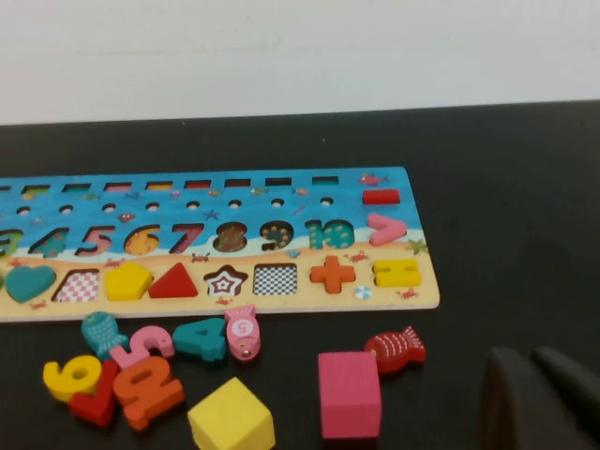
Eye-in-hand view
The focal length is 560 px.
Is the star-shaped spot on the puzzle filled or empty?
Empty

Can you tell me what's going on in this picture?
A colorful ocean-and-beach-themed puzzle board lies on a dark surface, with loose number pieces, fish-shaped pieces and two cubes in front of it.

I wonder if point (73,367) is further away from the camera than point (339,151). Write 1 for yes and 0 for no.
0

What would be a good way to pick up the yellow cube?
Grip it gently by two opposite side faces and lift straight up, keeping clear of the nearby pieces.

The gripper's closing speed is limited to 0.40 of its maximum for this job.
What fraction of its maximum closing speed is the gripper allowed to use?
The gripper may close at up to 0.40 of its maximum speed.

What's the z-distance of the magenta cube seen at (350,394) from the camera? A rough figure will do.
Approx. 32 centimetres

